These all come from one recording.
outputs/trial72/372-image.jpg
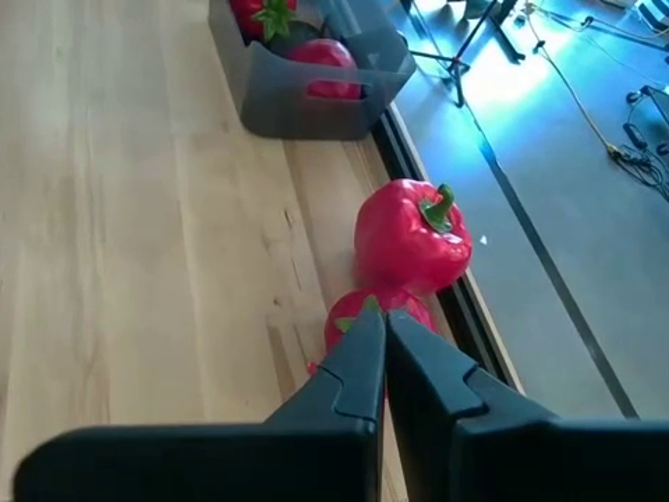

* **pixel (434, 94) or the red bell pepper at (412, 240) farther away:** pixel (434, 94)
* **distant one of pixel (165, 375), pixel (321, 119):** pixel (321, 119)
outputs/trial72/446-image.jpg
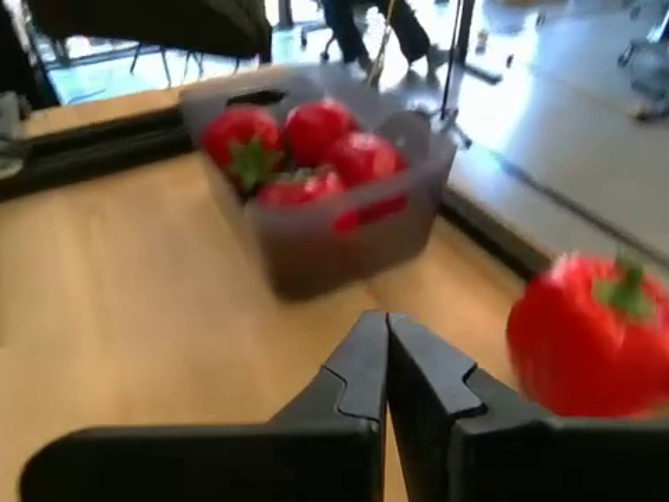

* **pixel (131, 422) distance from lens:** 9.4 in
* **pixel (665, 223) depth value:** 67.2 in
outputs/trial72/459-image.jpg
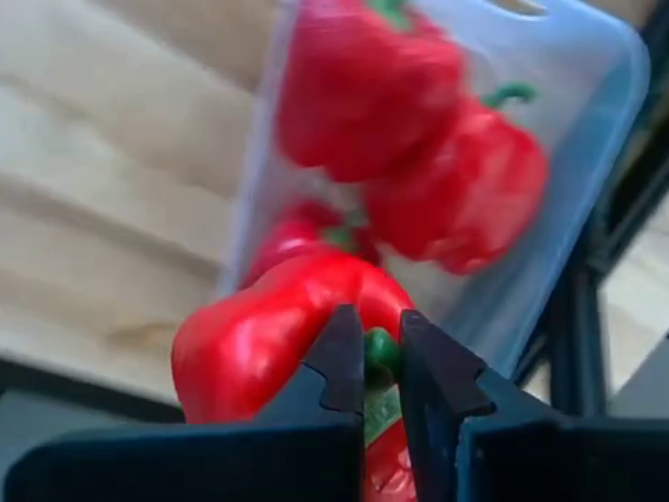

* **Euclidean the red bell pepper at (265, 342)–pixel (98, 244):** 6.8 in
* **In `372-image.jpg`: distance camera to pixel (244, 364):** 10.7 in
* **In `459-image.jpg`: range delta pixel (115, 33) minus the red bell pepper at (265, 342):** 4.0 in
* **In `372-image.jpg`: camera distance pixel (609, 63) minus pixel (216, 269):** 121.4 in
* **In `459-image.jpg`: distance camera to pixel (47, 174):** 8.6 in
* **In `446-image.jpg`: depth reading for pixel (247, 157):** 13.6 in
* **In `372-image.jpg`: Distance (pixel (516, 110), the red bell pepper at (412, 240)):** 98.8 in
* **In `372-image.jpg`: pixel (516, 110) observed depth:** 97.0 in
